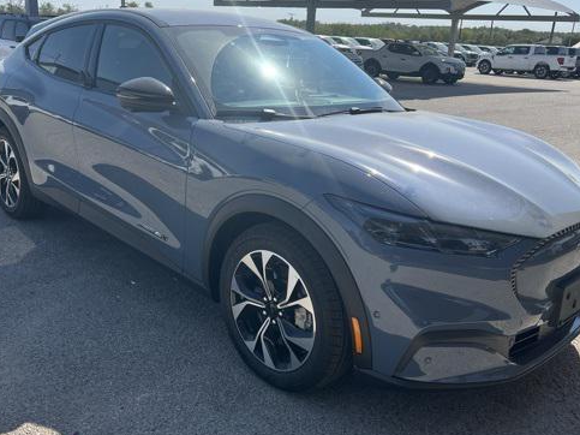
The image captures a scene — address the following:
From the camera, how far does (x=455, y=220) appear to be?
2212mm

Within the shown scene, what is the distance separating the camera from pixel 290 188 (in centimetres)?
249

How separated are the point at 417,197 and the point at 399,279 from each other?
32 cm

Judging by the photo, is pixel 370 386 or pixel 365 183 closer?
pixel 365 183

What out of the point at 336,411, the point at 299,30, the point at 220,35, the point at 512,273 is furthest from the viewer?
the point at 299,30

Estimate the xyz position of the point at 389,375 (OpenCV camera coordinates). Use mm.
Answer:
(395, 626, 2325)

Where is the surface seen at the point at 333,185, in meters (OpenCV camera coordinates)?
(0.18, -0.13, 2.38)

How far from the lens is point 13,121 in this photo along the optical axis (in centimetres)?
452

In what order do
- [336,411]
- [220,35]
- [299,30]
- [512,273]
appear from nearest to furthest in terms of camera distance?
[512,273] → [336,411] → [220,35] → [299,30]

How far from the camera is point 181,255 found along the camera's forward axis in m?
3.15

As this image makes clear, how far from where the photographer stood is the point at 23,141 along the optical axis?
14.6 feet

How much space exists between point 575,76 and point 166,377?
123ft

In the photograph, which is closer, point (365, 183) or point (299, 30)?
point (365, 183)

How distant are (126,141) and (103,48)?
2.74ft

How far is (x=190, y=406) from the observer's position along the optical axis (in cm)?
266

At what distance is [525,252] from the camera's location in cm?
228

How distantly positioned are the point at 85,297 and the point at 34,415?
1183 millimetres

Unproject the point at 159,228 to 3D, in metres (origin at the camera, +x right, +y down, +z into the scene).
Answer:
(-0.73, 0.06, 3.26)

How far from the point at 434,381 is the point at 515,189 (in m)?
0.89

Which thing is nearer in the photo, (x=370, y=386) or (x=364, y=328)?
(x=364, y=328)

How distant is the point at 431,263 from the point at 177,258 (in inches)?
60.2

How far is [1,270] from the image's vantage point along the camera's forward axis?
3967 millimetres

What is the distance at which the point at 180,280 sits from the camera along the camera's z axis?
12.8ft
